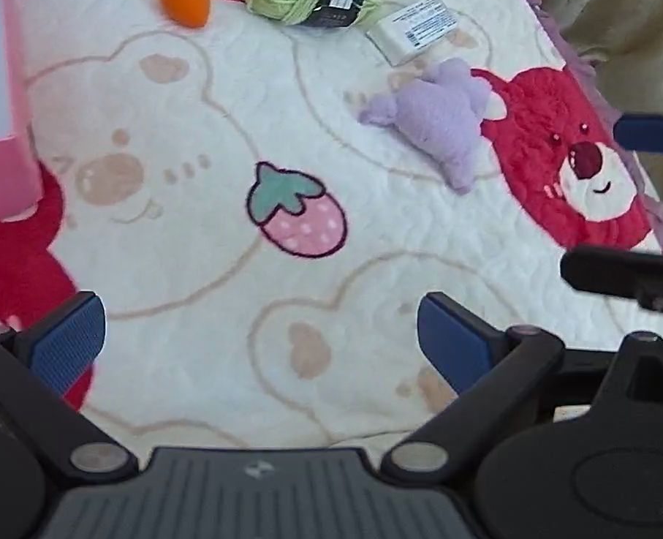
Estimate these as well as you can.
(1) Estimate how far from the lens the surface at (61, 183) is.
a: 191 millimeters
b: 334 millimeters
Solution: b
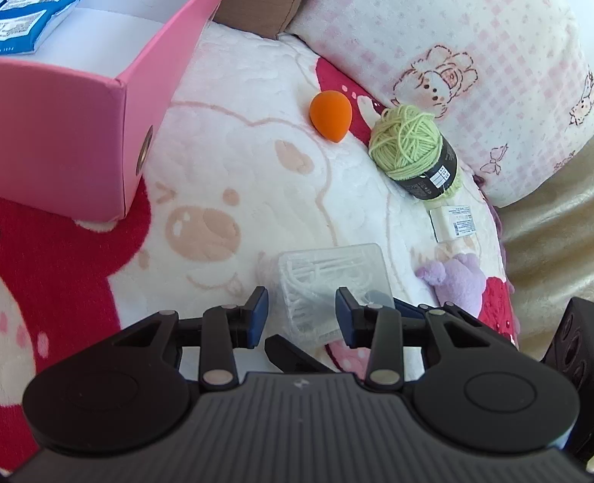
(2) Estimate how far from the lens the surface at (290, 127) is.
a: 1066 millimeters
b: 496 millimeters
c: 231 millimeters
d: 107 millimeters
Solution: c
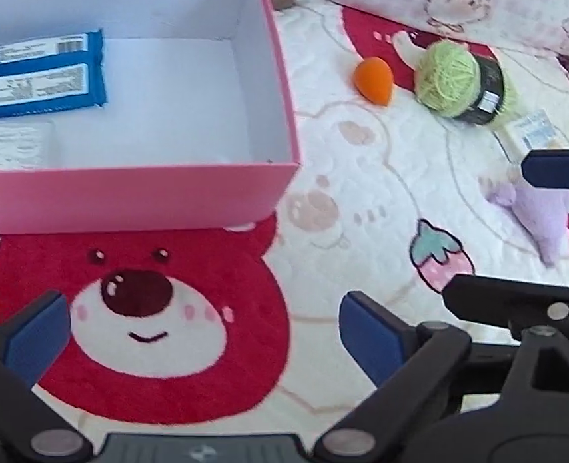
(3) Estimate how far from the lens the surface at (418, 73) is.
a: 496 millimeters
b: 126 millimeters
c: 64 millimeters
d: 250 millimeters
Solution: a
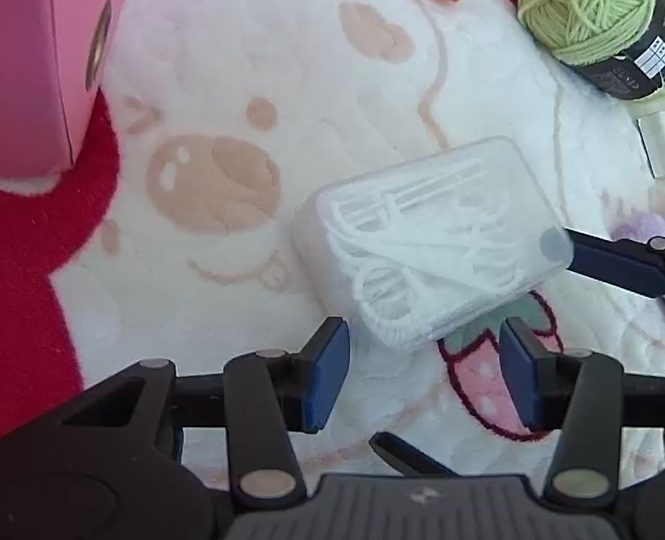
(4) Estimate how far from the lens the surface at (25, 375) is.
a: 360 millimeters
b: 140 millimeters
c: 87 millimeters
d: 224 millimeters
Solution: b
